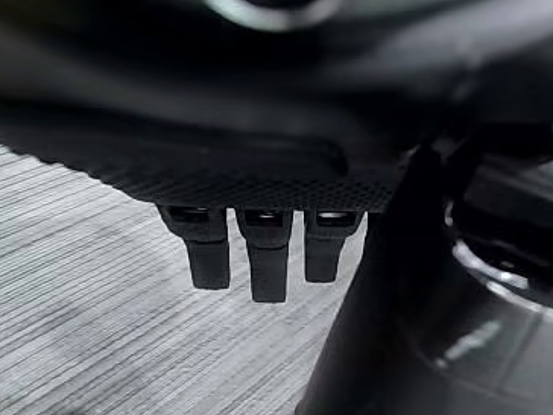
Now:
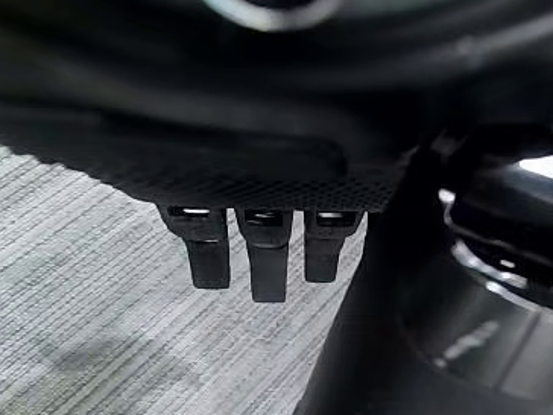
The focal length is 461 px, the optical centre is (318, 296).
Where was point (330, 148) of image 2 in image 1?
on the gripper
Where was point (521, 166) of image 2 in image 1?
moved
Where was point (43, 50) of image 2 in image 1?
on the gripper
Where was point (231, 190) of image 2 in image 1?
on the gripper
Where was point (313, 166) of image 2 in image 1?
on the gripper
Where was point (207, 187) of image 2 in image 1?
on the gripper
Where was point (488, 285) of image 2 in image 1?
on the gripper
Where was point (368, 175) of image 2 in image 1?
on the gripper
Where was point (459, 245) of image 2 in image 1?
on the gripper
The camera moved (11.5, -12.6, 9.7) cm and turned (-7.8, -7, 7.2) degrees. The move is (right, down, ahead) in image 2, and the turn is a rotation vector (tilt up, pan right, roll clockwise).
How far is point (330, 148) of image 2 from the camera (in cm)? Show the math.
Match in image 1: it moves with the camera, so can't triangulate
Depth ≈ 6.3 cm
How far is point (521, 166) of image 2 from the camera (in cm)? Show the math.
Match in image 1: it moved, so can't triangulate
Depth ≈ 6.0 cm
